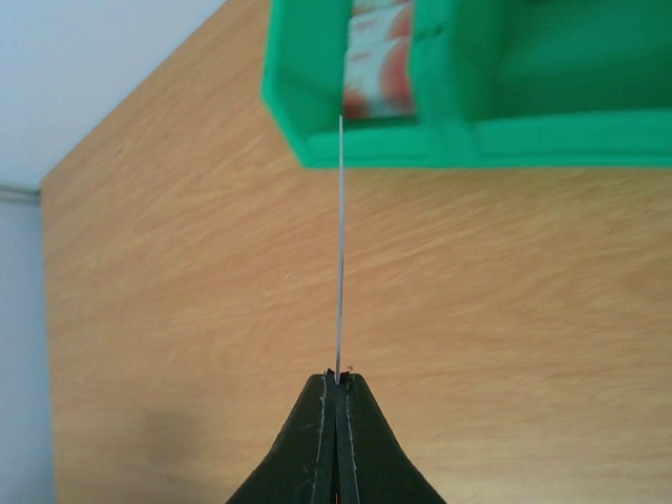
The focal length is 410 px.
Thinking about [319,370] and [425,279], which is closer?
[425,279]

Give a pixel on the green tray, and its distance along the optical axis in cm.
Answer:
(546,137), 20.1 cm

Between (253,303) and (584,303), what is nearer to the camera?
(584,303)

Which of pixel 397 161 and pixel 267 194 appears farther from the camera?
pixel 267 194

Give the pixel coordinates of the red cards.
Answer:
(378,63)

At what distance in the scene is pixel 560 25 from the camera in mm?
235

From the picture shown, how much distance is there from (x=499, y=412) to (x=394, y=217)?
0.468 ft

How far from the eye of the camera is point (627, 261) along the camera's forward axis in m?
0.213

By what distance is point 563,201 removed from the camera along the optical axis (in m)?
0.232

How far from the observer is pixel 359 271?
31.5 cm

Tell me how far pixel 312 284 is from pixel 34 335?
0.672 meters

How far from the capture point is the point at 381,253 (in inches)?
11.95

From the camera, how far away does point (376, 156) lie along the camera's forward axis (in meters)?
0.270

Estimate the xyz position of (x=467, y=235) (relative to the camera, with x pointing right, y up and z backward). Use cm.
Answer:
(8.7, 0.9, -26.5)

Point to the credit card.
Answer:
(340, 242)

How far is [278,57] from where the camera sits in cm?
27.3

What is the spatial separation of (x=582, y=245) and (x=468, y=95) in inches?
4.06

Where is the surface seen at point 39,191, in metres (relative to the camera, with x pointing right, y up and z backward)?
(-0.573, 0.112, -0.797)

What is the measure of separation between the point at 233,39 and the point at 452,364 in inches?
14.65

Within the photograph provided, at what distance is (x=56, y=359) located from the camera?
2.201ft
